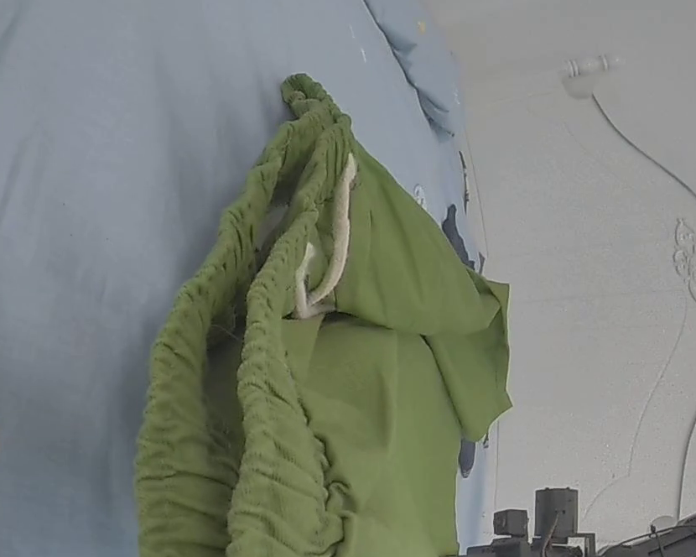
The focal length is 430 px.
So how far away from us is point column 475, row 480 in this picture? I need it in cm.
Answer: 84.3 centimetres.
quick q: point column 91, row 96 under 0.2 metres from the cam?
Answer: Yep.
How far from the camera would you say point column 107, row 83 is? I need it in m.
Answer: 0.154 metres.
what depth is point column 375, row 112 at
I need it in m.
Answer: 0.537 metres.
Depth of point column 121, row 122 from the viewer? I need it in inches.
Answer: 6.1 inches.
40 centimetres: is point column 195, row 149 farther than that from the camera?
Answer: Nope.
